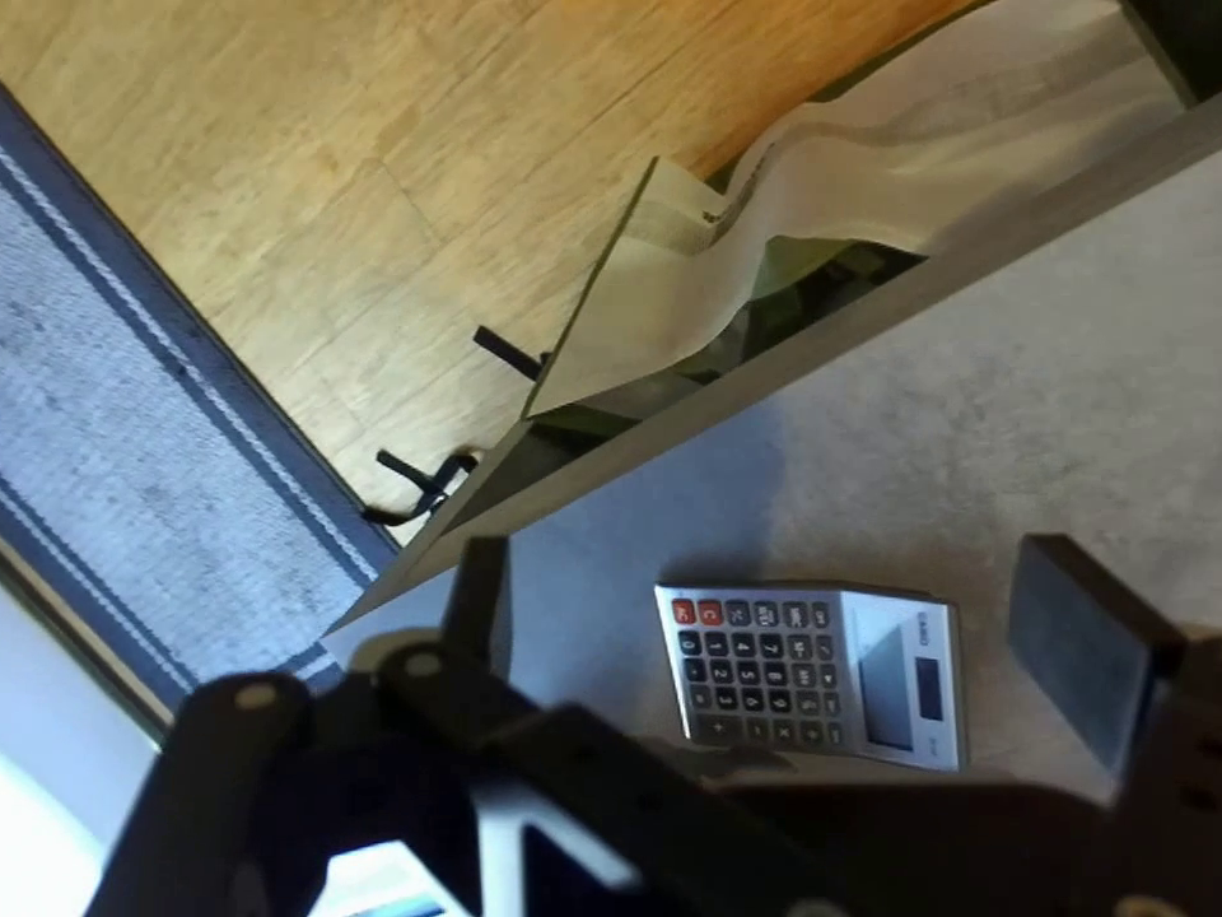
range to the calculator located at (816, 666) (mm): 459
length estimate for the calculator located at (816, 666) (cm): 14
